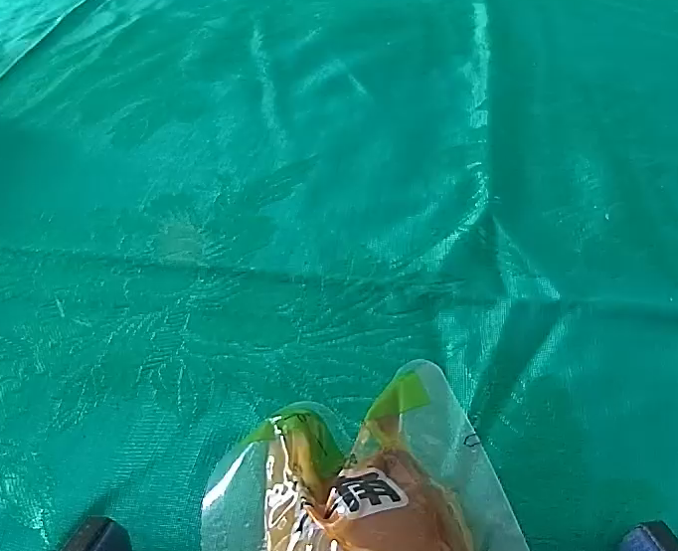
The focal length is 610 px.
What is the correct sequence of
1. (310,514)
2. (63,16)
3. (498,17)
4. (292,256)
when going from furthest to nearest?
(63,16) > (498,17) > (292,256) > (310,514)

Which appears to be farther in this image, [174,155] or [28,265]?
[174,155]

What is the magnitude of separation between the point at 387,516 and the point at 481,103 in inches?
6.64

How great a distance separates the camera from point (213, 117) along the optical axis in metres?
0.22

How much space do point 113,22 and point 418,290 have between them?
0.838ft

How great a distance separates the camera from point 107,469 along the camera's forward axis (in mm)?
122

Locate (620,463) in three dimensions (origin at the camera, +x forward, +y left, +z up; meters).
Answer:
(0.115, -0.060, -0.039)

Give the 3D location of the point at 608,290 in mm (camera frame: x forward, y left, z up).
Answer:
(148, -70, -3)

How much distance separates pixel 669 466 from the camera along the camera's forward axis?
0.371 feet

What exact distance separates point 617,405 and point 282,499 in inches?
3.08

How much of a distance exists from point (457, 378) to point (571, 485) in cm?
3.5

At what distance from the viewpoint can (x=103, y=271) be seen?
166 mm

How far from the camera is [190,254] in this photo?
0.551 ft

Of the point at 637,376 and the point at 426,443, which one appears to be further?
the point at 637,376

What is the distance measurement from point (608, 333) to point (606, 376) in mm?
13

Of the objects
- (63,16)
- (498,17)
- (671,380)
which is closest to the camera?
(671,380)

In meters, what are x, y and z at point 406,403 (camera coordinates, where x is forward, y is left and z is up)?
(0.109, -0.012, -0.023)

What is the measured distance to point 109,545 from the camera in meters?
0.10

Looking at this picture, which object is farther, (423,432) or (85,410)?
(85,410)

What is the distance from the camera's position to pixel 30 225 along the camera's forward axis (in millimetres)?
184

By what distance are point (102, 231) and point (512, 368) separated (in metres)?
0.12

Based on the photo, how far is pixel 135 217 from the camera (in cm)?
18.1

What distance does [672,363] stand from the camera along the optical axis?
13.2 cm
